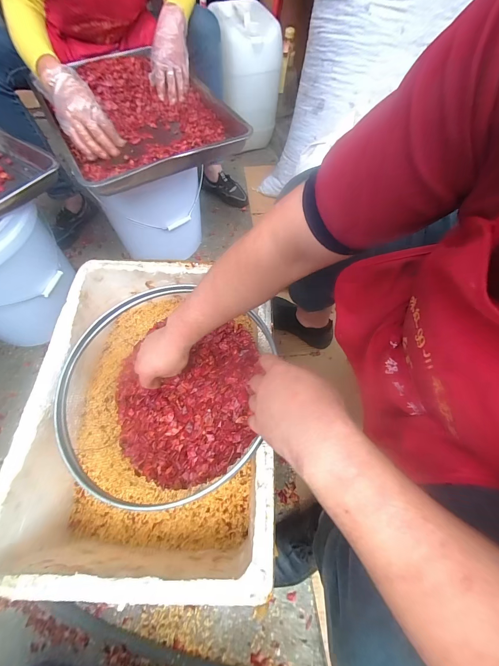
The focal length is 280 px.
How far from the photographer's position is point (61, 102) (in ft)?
1.69

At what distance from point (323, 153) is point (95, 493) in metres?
0.86

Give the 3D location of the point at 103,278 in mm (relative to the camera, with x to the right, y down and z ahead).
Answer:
(-343, -129, 648)

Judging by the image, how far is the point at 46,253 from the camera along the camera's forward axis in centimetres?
66.6

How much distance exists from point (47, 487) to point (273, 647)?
559 mm

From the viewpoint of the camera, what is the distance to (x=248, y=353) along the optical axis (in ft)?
1.76

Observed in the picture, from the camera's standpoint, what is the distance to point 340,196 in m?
0.27

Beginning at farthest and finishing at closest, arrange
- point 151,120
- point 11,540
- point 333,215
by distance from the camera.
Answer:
1. point 151,120
2. point 11,540
3. point 333,215

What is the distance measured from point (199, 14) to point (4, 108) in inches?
22.22

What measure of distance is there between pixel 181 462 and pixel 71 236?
2.995 ft

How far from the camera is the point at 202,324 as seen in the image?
40.5 cm

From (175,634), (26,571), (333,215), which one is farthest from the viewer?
(175,634)

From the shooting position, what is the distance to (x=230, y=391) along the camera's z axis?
19.46 inches

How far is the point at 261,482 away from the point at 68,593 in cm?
30.2

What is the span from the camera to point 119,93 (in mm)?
686

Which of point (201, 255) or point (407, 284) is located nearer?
point (407, 284)

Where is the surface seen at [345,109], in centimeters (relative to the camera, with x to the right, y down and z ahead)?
(31.7, -74.2, 91.7)

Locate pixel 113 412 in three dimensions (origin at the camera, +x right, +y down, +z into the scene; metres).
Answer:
(-0.281, 0.163, 0.580)

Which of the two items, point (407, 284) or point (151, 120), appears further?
point (151, 120)

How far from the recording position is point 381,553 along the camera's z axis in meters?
0.19

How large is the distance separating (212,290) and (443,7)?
1132mm

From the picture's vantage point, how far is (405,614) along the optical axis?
0.18m

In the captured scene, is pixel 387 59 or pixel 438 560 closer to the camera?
pixel 438 560
